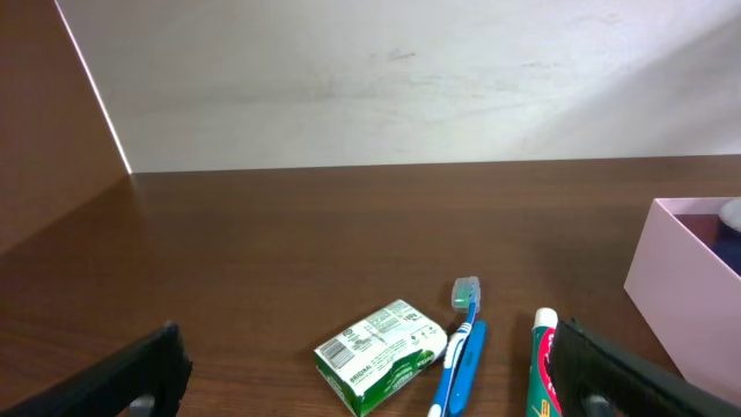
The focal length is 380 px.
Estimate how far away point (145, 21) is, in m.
0.57
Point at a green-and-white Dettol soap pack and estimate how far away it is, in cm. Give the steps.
Position in the image: (374, 357)
Opposite edges: (333, 387), (425, 316)
Size in pixels = √((425 - 333)² + (387 - 316)²) = 116 px
Real size ≈ 8.4 cm
Depth = focal length × real size / size in pixels = 380 × 8.4 / 116 = 27.5 cm
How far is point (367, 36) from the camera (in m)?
0.54
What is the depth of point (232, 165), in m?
0.68
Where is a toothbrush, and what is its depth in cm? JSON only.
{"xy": [467, 290], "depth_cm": 33.1}
